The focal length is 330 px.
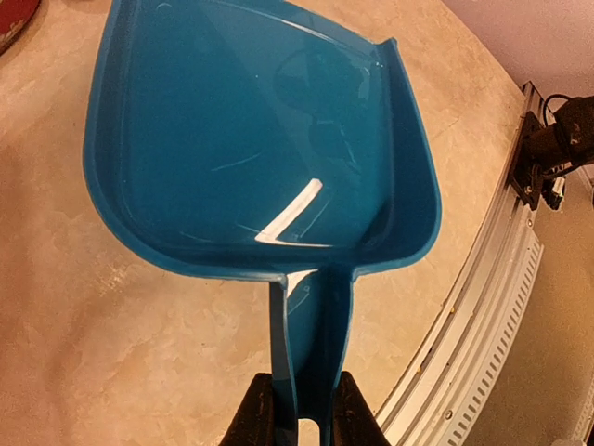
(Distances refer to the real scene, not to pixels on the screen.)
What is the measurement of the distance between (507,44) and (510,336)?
52.8 centimetres

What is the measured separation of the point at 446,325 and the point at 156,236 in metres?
0.295

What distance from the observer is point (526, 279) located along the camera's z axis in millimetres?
352

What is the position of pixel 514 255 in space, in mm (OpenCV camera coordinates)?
(273, 41, 350)

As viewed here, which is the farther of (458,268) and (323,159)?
(458,268)

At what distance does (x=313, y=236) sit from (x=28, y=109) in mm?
266

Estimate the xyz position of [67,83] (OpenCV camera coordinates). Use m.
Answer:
(-0.197, -0.120, 0.215)

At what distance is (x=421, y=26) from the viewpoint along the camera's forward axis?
397 mm

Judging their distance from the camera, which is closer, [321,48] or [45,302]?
[321,48]

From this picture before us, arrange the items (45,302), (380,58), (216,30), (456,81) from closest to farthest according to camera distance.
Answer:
(216,30) → (380,58) → (45,302) → (456,81)

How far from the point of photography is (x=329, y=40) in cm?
12.8

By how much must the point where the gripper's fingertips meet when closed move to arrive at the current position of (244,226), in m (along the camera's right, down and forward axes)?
(-0.019, -0.050, 0.012)

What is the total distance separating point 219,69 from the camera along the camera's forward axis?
0.109 metres

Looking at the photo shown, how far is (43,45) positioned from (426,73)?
0.433 meters

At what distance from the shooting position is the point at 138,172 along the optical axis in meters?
0.095

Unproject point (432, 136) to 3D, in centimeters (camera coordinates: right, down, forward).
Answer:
(15.3, -9.9, 34.1)

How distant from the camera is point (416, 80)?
0.355 m

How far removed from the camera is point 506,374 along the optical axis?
30.7 cm

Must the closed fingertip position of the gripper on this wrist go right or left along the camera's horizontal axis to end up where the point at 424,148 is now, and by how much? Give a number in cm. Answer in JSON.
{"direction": "right", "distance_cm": 4.9}

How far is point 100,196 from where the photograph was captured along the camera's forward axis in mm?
64

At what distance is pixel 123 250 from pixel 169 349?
0.252ft

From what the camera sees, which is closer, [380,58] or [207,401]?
[380,58]

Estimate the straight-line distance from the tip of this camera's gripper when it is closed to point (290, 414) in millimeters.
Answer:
25

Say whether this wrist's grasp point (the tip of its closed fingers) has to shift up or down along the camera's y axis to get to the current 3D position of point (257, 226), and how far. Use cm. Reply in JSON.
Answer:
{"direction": "up", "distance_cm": 5.0}

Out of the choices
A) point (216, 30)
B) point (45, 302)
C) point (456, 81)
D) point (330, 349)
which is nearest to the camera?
point (330, 349)

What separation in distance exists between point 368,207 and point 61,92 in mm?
265

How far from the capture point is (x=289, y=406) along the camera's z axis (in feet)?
0.234
